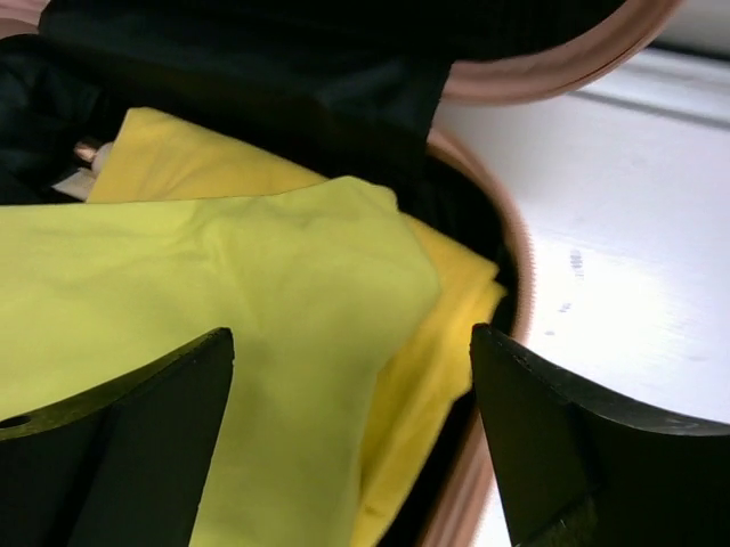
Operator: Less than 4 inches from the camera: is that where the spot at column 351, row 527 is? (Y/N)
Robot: N
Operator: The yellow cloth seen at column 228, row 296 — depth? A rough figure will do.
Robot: Estimated at 8 inches.
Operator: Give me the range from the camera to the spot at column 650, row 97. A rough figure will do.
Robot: Estimated at 12 inches.
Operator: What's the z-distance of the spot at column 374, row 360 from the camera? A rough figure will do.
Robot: Roughly 8 inches from the viewpoint.
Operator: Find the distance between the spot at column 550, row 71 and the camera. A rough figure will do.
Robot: The depth is 8 inches.
